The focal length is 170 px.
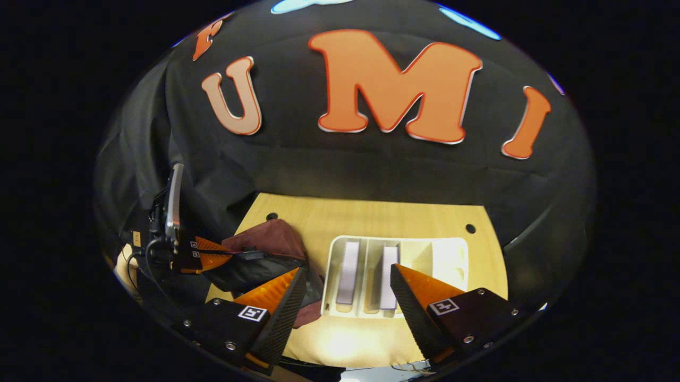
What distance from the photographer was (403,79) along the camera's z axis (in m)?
0.250

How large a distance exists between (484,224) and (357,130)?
2.388ft

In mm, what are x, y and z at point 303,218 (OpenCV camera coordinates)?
(-150, 102, 669)

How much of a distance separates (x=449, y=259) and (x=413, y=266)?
0.509 ft

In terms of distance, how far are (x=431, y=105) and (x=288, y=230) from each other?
1.801ft

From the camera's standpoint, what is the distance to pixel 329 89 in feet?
0.987

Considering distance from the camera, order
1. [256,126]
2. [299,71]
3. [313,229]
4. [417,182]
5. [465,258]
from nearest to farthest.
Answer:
[299,71]
[465,258]
[256,126]
[417,182]
[313,229]

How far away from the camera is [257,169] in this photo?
0.581 meters

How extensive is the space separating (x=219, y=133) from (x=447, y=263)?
81.5cm

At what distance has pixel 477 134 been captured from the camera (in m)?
0.306

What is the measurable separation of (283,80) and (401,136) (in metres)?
0.323

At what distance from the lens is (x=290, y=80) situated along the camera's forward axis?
287mm

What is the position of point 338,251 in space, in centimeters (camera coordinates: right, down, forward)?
(-0.6, 15.4, 39.6)

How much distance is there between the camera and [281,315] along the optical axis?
0.244 feet

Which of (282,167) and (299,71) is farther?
(282,167)

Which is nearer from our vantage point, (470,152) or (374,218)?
(470,152)

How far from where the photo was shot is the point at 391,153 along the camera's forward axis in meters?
0.434

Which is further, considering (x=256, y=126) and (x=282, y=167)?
(x=282, y=167)

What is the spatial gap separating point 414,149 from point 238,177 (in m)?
0.673

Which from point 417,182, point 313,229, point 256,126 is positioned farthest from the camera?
point 313,229

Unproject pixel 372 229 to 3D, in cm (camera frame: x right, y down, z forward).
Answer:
(11.8, 14.4, 61.6)

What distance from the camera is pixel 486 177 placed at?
42.7 cm

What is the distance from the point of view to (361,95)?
30.3 centimetres
